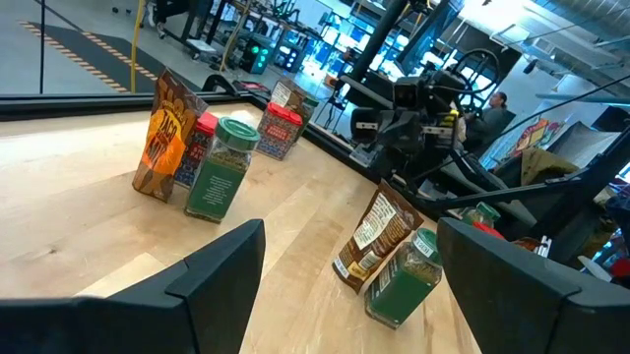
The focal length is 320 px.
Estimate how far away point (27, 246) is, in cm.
22.3
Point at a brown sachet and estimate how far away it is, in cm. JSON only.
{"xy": [390, 219], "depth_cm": 34.3}
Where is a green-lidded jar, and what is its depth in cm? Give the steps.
Location: (220, 176)
Endpoints: (201, 217), (242, 123)
Size in pixels = √((242 - 201)² + (217 - 123)²) = 103 px
Physical size ≈ 10.9 cm
Distance from the camera = focal length · physical size / size in pixels = 320 · 10.9 / 103 = 33.9 cm
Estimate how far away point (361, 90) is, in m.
1.064
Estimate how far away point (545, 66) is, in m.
4.606
